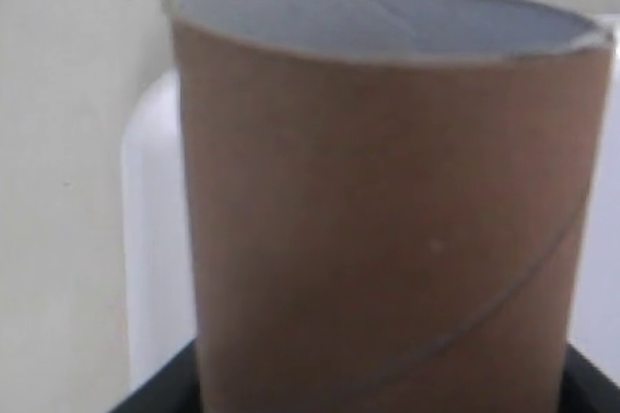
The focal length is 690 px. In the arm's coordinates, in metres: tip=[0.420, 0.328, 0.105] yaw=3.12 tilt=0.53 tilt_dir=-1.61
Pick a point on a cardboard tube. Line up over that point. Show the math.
Cardboard tube: pixel (392, 136)
Where the gripper would land: (382, 380)
Error right in the picture: about -0.002 m
Error up in the picture: about 0.028 m
Picture right, in the arm's axes = (cos(yaw), sin(yaw)) = (cos(3.12), sin(3.12)) = (-1.000, 0.022)
Picture up, in the arm's axes = (-sin(yaw), cos(yaw)) = (-0.022, -1.000)
Move = error right * picture right + error up * picture up = -0.002 * (-1.000, 0.022) + 0.028 * (-0.022, -1.000) = (0.001, -0.028) m
New position = tip + move = (0.420, 0.328) + (0.001, -0.028) = (0.421, 0.300) m
Distance to move = sqrt(0.001^2 + (-0.028)^2) = 0.028 m
Lined up already (within 0.02 m)? 0.028 >= 0.02, so no
